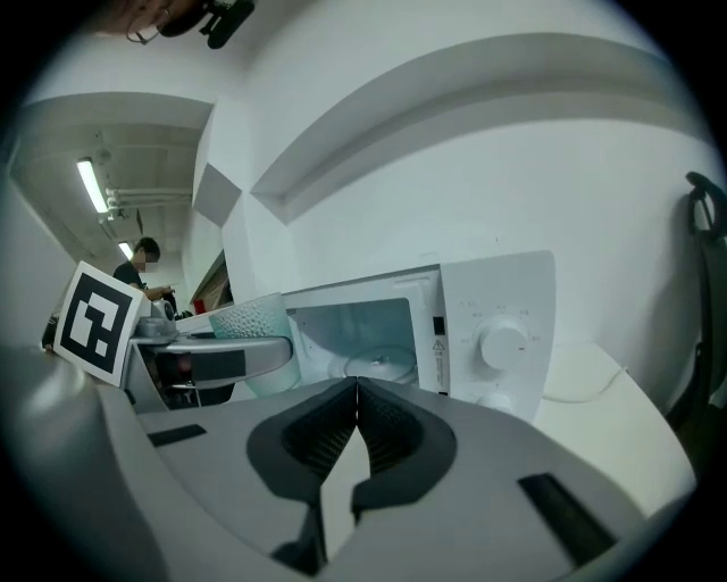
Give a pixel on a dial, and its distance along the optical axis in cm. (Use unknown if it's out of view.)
(500, 344), 11.2 cm
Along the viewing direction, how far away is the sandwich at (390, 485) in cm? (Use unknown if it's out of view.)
unknown
